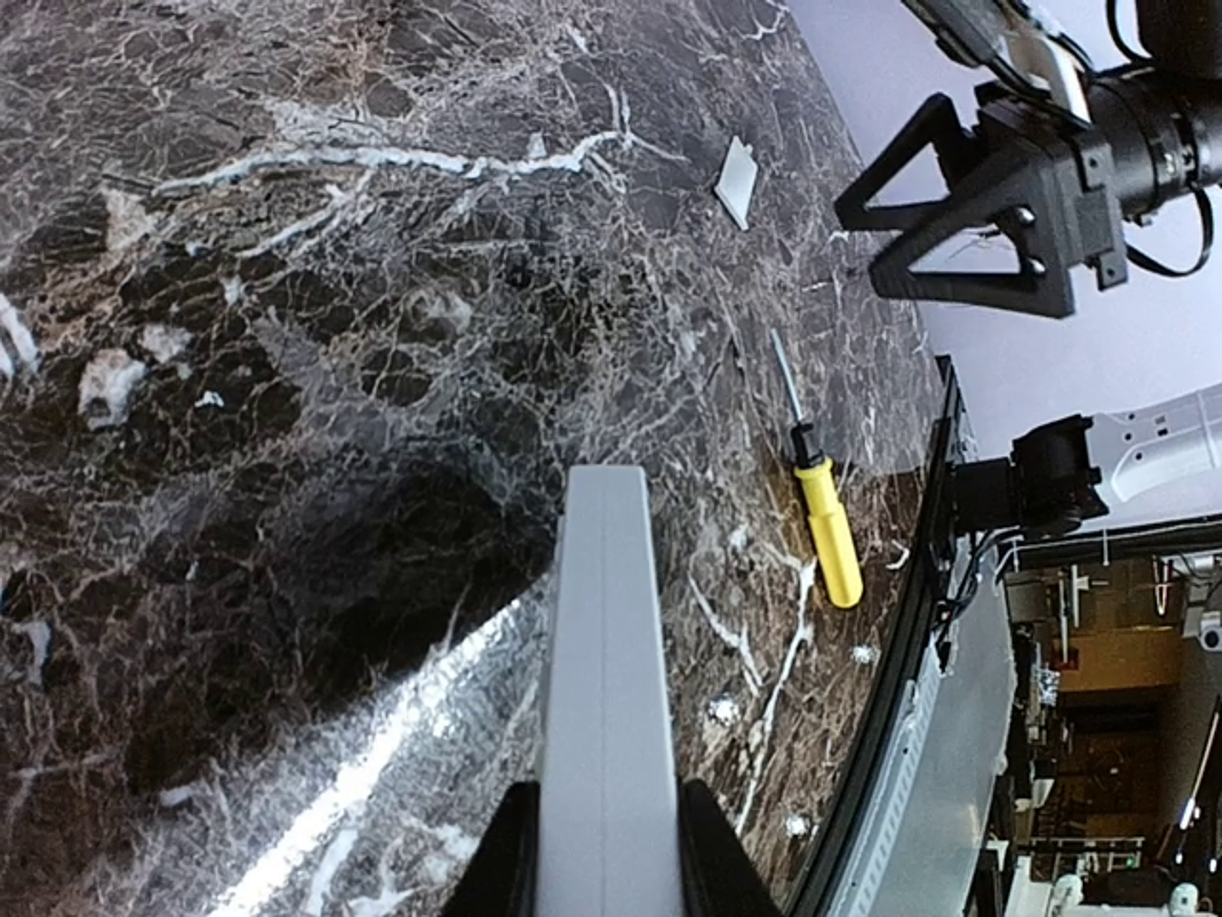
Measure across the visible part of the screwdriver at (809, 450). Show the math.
Physical size ≈ 14.2 cm
Endpoints: (780, 337), (849, 605)
Size in the image = √((849 - 780)² + (605 - 337)²) = 277 px
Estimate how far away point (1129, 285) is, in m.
0.512
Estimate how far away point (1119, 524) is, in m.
0.636
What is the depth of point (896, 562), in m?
0.416
